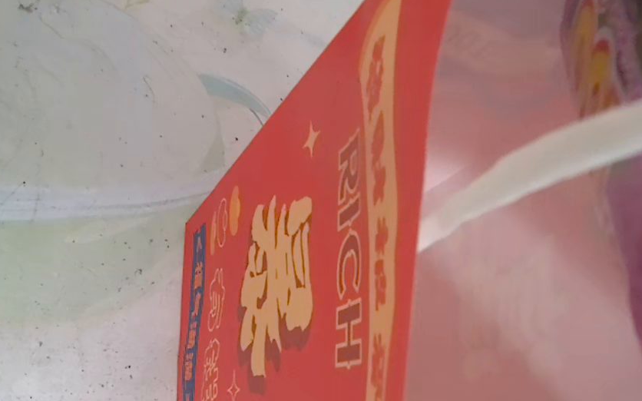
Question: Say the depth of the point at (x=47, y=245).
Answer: Somewhere near 12.0 inches.

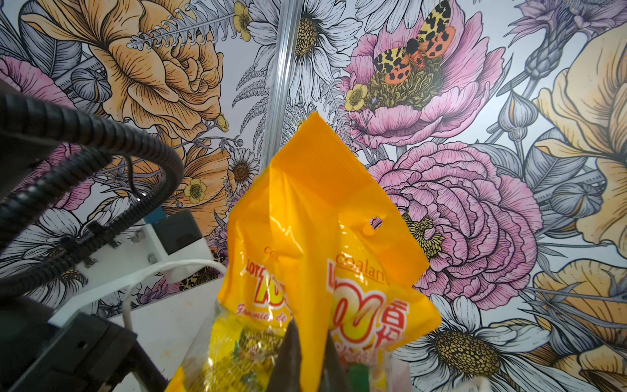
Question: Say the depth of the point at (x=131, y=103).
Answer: Somewhere near 17.1 inches.

